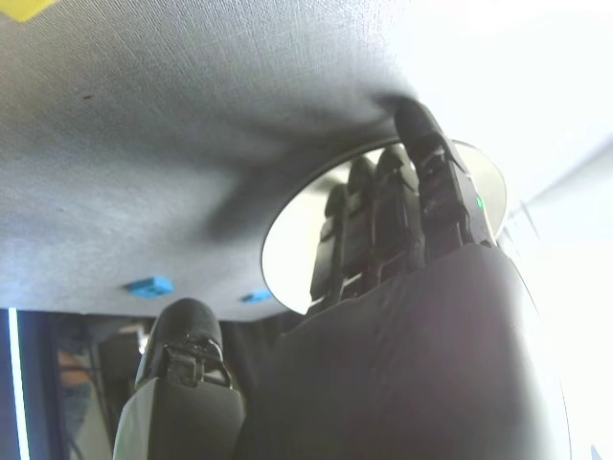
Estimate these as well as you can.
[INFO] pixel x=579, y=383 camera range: 57.6cm
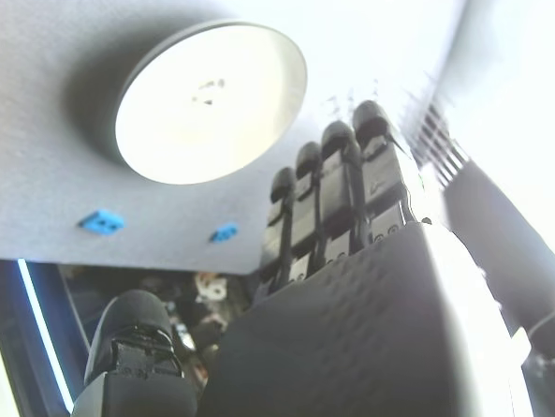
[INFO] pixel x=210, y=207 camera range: 49.2cm
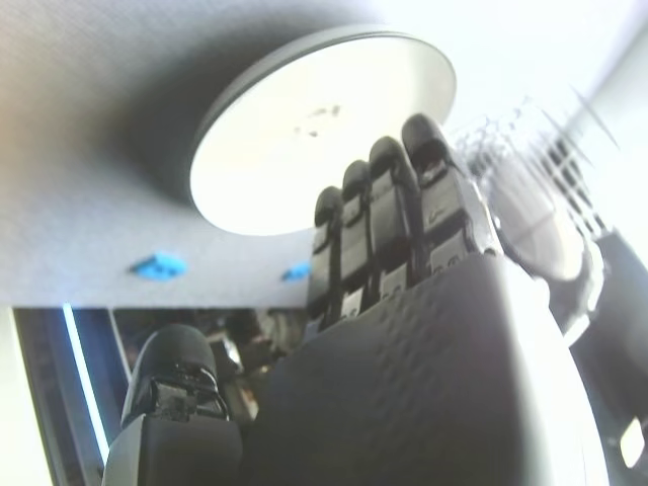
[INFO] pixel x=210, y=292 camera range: 45.0cm
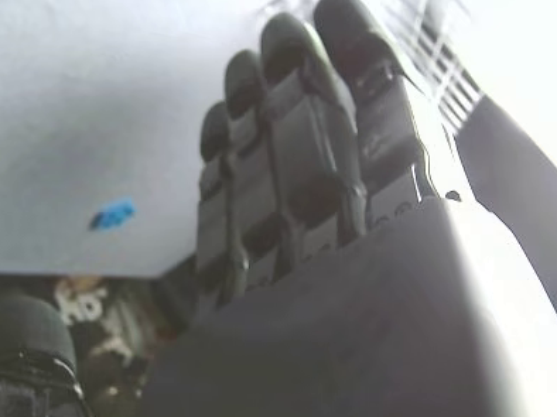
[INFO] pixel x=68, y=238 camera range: 55.4cm
